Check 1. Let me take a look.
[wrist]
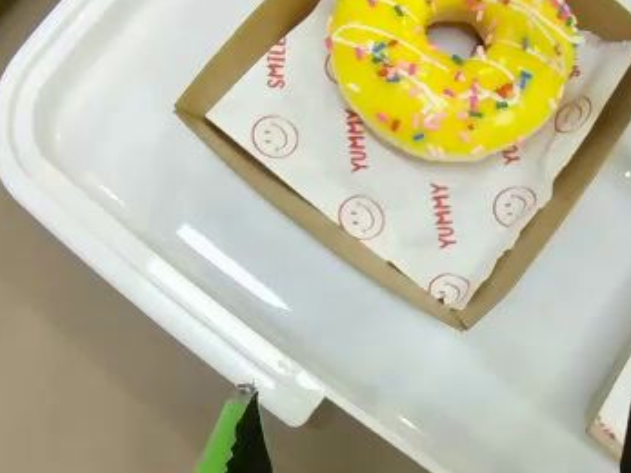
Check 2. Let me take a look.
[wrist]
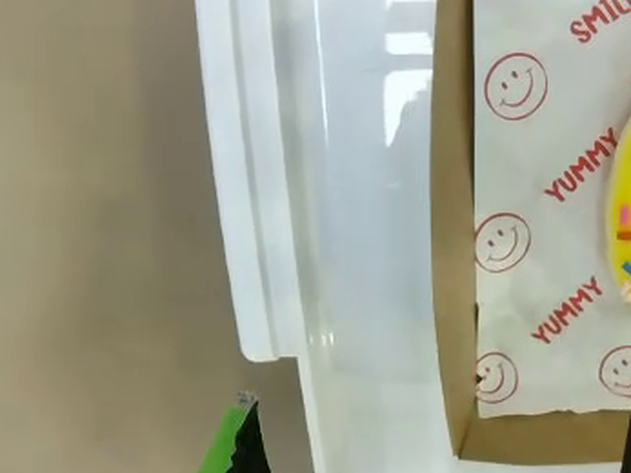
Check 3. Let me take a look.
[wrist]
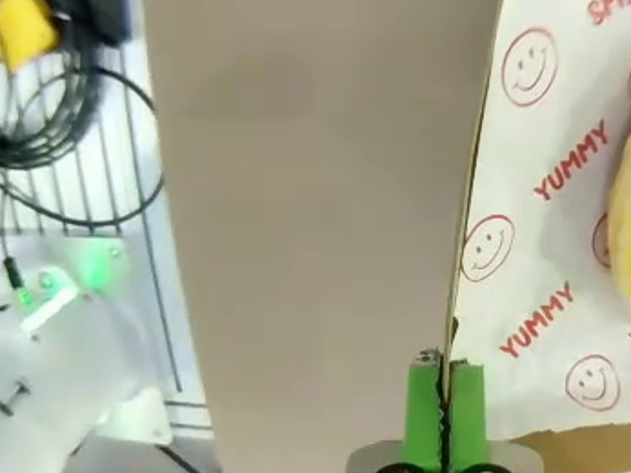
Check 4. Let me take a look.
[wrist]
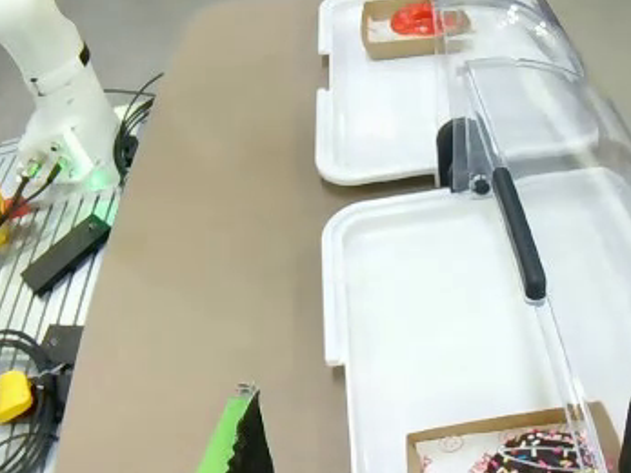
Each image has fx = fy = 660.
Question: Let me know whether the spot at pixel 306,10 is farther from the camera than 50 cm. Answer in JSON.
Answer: {"answer": true}

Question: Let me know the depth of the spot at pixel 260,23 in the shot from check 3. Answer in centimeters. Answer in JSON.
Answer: {"answer_cm": 34.9}

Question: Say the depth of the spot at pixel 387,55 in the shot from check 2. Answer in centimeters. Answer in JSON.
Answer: {"answer_cm": 17.2}

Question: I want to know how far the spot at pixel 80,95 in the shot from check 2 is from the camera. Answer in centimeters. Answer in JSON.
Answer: {"answer_cm": 20.2}

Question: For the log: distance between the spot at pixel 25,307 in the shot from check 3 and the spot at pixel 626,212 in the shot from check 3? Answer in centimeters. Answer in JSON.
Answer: {"answer_cm": 55.3}

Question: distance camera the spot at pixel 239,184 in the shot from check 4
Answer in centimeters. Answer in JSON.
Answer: {"answer_cm": 73.9}

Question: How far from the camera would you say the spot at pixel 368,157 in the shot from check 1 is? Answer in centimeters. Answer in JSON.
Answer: {"answer_cm": 25.0}

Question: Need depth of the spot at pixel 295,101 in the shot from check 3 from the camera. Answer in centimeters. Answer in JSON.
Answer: {"answer_cm": 36.3}

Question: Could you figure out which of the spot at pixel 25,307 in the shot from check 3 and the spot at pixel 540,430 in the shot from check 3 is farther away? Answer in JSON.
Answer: {"answer": "spot at pixel 25,307 in the shot from check 3"}

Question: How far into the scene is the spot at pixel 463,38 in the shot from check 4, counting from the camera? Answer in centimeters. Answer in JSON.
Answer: {"answer_cm": 54.5}

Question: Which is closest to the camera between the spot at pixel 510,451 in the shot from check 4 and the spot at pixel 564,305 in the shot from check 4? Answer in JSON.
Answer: {"answer": "spot at pixel 510,451 in the shot from check 4"}

